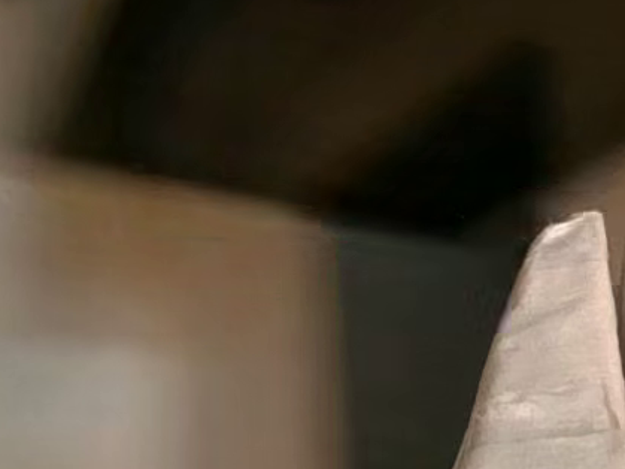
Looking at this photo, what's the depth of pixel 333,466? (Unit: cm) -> It's roughly 78.5 cm from the lens.
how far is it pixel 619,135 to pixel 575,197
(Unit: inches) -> My estimate is 3.0 in.
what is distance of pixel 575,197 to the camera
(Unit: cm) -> It's about 51.3 cm away.
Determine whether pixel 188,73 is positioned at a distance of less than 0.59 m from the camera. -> Yes.
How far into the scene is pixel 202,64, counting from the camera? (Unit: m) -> I'd say 0.405 m.
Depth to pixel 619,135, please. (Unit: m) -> Depth: 0.441 m.
